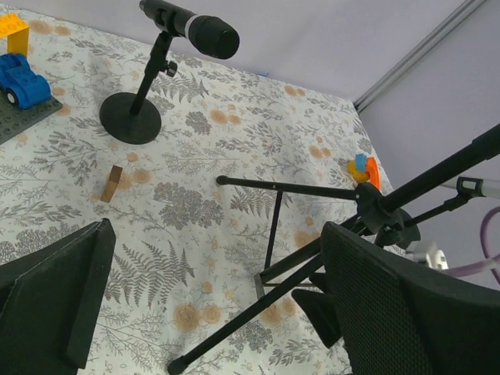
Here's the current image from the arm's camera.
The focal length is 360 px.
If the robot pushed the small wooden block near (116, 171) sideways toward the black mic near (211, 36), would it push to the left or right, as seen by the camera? right
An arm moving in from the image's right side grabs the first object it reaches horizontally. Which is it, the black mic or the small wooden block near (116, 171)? the black mic
